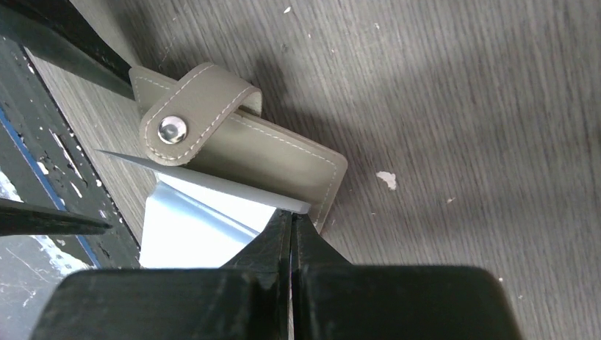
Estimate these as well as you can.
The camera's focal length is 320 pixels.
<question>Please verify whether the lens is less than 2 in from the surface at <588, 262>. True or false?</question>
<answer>False.</answer>
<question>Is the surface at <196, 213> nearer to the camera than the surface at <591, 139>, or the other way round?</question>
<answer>The surface at <591, 139>.</answer>
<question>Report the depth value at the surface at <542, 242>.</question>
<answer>Around 5.0 in.</answer>
